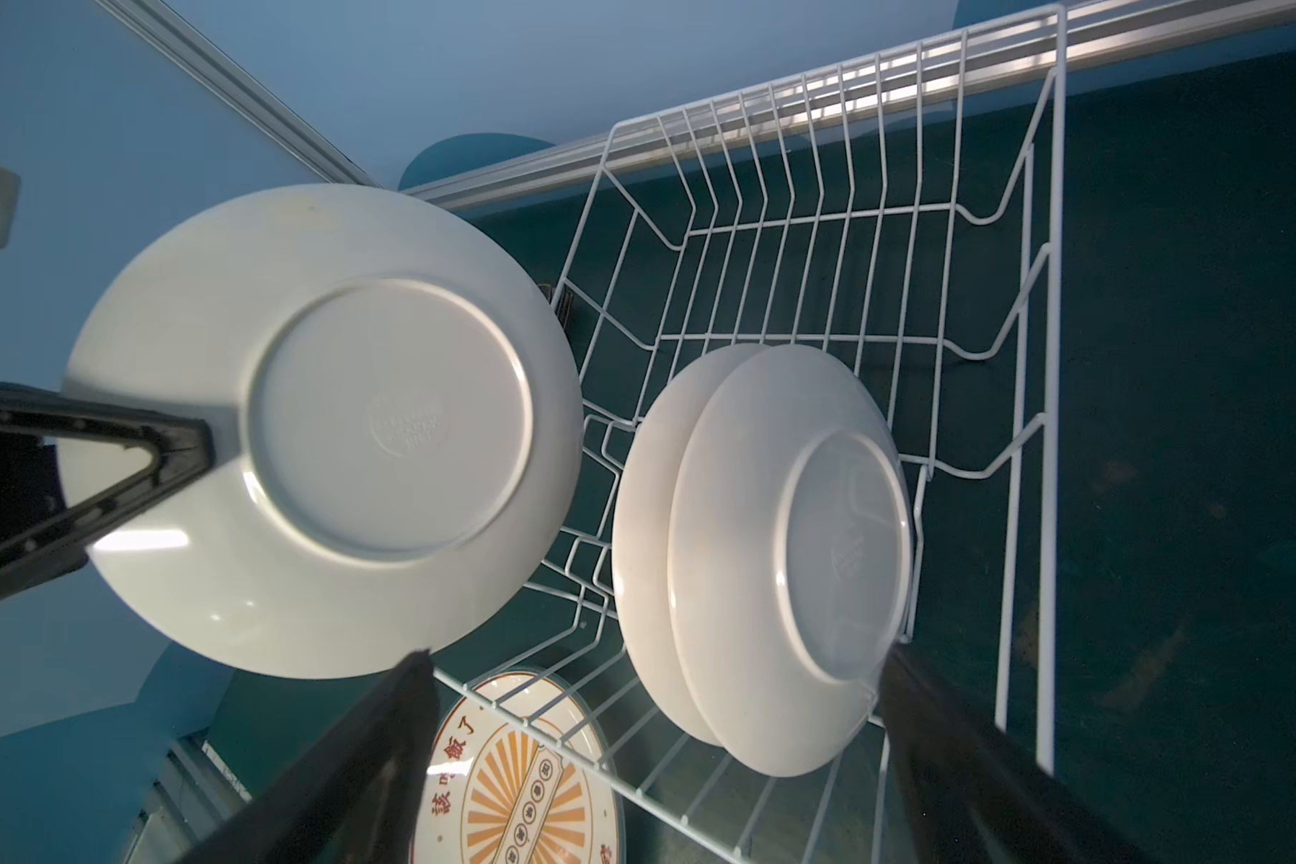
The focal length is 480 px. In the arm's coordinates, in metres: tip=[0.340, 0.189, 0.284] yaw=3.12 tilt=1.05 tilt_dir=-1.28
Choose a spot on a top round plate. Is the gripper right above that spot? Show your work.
Top round plate: pixel (324, 318)
Going straight down, the gripper lands at: (799, 676)
Offset right in the picture ≈ -0.122 m
Offset up in the picture ≈ 0.109 m
Picture right, in the arm's axes = (cos(yaw), sin(yaw)) = (cos(3.12), sin(3.12)) = (-1.000, 0.022)
Picture up, in the arm's axes = (-sin(yaw), cos(yaw)) = (-0.022, -1.000)
Move = offset right × picture right + offset up × picture up = -0.122 × (-1.000, 0.022) + 0.109 × (-0.022, -1.000) = (0.120, -0.112) m
Target = tip + move = (0.340, 0.189) + (0.120, -0.112) = (0.460, 0.077) m
Length of the move = √(0.120² + (-0.112)²) = 0.164 m
Lined up (within 0.02 m)? 0.164 ≥ 0.02, so no
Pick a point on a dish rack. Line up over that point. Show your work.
Dish rack: pixel (785, 264)
Going straight down, the gripper lands at: (799, 676)
Offset right in the picture ≈ 0.009 m, after correcting for the viewing angle (in raw pixels, the point is left of the landing spot)
Offset up in the picture ≈ 0.301 m
Picture right, in the arm's axes = (cos(yaw), sin(yaw)) = (cos(3.12), sin(3.12)) = (-1.000, 0.022)
Picture up, in the arm's axes = (-sin(yaw), cos(yaw)) = (-0.022, -1.000)
Move = offset right × picture right + offset up × picture up = 0.009 × (-1.000, 0.022) + 0.301 × (-0.022, -1.000) = (-0.016, -0.301) m
Target = tip + move = (0.340, 0.189) + (-0.016, -0.301) = (0.324, -0.112) m
Length of the move = √((-0.016)² + (-0.301)²) = 0.301 m
Lined up to begin with (within 0.02 m)? 0.301 ≥ 0.02, so no
